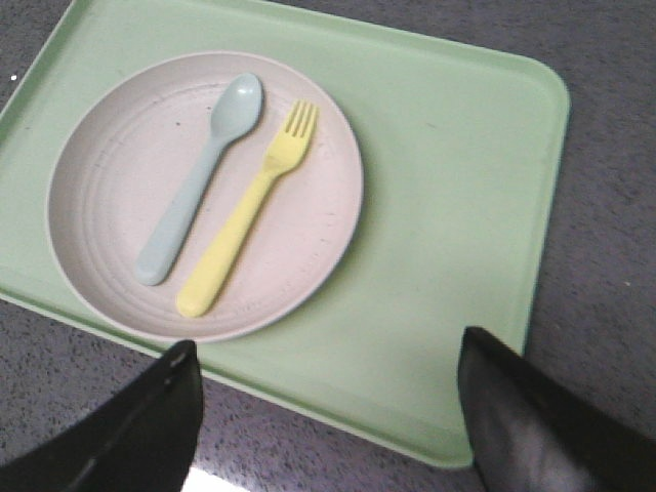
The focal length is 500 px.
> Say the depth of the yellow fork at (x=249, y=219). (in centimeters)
31.9 cm.
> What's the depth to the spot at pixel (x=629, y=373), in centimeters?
28.4 cm.
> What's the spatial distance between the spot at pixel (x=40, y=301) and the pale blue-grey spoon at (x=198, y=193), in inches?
4.7 in.
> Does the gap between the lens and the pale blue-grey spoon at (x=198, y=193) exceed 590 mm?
No.
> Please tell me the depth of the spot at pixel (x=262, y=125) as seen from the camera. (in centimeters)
35.2 cm.
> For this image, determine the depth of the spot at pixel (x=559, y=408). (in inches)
3.1 in.
